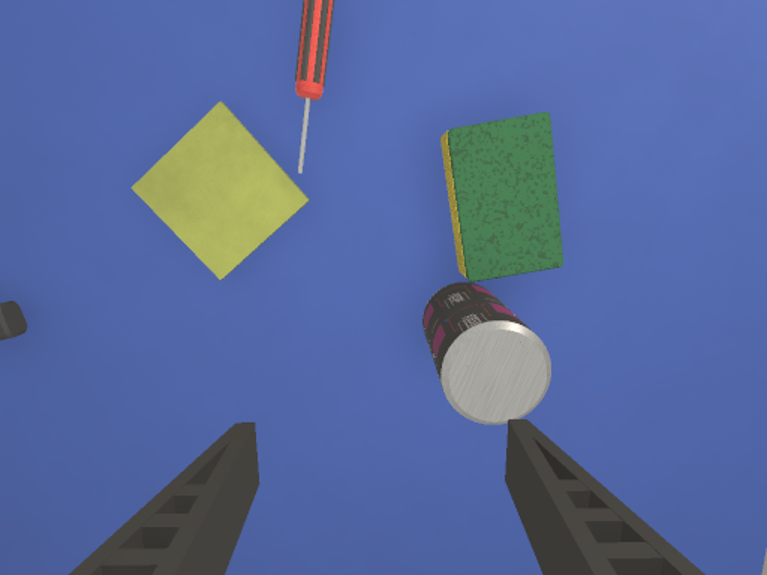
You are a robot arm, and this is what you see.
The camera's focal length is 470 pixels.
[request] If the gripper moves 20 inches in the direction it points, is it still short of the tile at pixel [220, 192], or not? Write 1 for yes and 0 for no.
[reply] 0
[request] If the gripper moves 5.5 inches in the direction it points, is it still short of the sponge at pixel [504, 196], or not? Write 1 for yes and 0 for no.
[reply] 1
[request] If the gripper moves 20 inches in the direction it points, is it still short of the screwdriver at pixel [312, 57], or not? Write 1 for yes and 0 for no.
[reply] 0
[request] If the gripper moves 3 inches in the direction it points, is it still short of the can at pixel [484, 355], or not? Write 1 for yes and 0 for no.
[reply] 1
